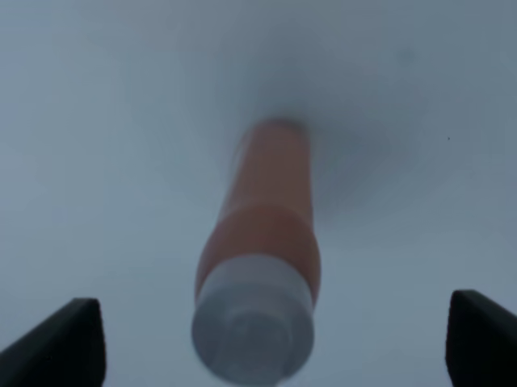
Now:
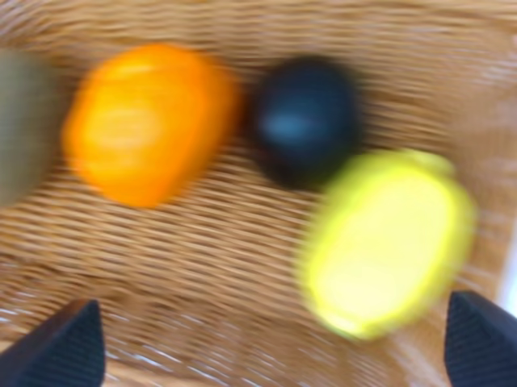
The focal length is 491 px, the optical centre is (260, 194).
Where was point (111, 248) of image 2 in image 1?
out of view
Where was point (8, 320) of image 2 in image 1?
out of view
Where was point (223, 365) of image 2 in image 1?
out of view
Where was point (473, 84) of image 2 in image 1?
out of view
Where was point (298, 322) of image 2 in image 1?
out of view
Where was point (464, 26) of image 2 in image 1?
out of view
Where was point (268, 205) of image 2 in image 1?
out of view
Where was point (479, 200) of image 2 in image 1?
out of view
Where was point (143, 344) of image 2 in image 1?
out of view
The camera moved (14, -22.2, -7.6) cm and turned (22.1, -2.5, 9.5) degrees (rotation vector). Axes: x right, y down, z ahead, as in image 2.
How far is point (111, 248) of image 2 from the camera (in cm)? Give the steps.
Same point in image 1: out of view, so can't triangulate
Depth ~ 28.4 cm
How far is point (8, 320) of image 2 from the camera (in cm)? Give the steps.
Same point in image 1: out of view, so can't triangulate
Depth ~ 24.5 cm
